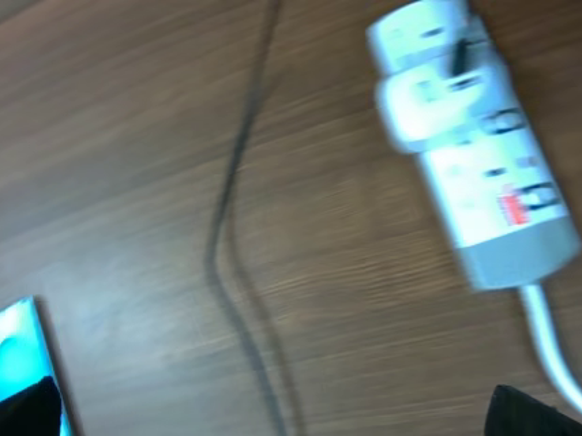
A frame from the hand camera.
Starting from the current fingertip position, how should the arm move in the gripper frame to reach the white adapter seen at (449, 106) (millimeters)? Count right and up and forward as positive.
(103, 36, 203)
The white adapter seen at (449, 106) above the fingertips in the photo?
yes
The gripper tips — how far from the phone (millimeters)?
388
